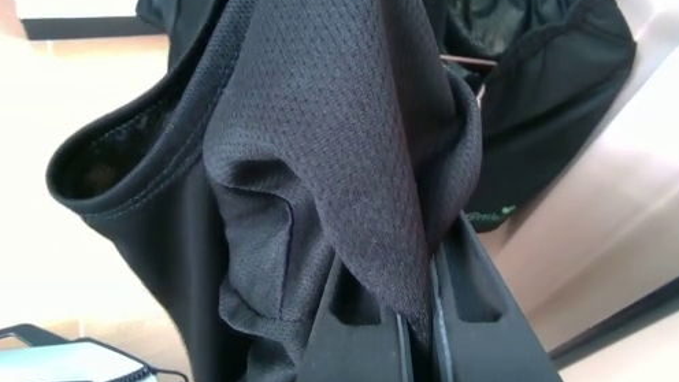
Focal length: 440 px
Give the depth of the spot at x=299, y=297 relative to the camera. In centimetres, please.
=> 13.2
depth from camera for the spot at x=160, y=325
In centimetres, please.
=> 113.4
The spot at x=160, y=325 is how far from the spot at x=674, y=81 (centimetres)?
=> 115.7
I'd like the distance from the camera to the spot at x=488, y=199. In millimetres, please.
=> 652
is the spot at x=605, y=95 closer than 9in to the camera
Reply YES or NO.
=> NO
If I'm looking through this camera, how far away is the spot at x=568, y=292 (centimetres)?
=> 69.7
